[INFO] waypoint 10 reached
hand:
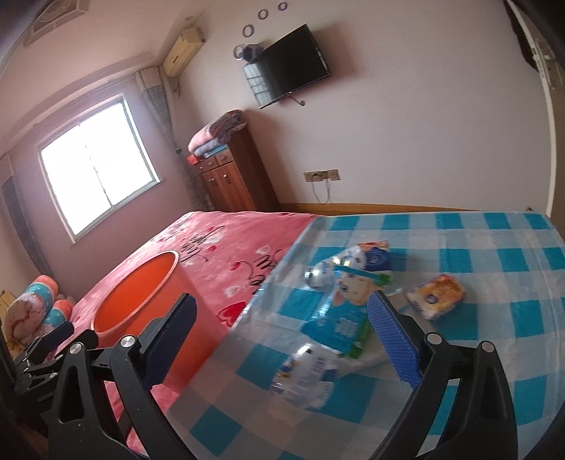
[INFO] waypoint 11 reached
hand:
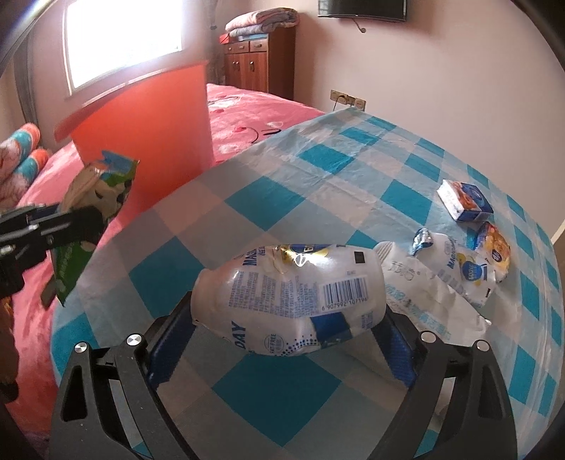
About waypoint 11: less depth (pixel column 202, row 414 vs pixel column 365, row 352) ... Pixel column 202, row 414
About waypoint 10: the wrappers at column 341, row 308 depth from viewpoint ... 0.22 m
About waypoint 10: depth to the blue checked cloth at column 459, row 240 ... 0.28 m
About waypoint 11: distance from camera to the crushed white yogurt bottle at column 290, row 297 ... 0.09 m
